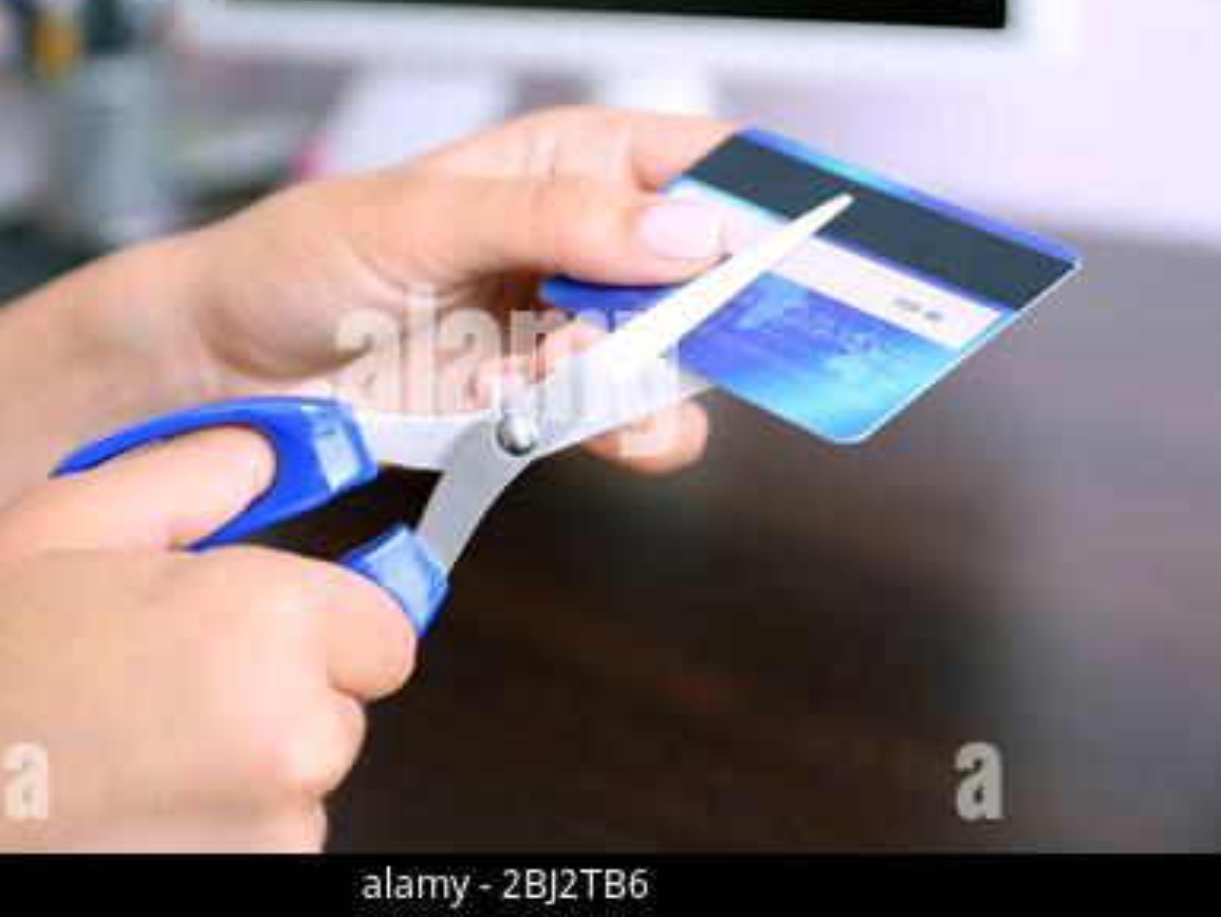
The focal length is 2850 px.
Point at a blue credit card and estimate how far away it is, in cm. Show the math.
Position in the image: (842, 290)
Edges: (543, 283), (1057, 283)
Size in the image = 1057 - 543 = 514 px
Real size ~ 9.8 cm
Distance = focal length * real size / size in the image = 2850 * 9.8 / 514 = 54.3 cm
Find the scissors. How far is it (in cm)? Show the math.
Position in the image: (464, 436)
Edges: (52, 474), (845, 207)
Size in the image = sqrt((845 - 52)**2 + (474 - 207)**2) = 837 px
Real size ~ 15.6 cm
Distance = focal length * real size / size in the image = 2850 * 15.6 / 837 = 53.1 cm
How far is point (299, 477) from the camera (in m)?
0.512
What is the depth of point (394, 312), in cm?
63.2
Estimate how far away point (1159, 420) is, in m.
0.733
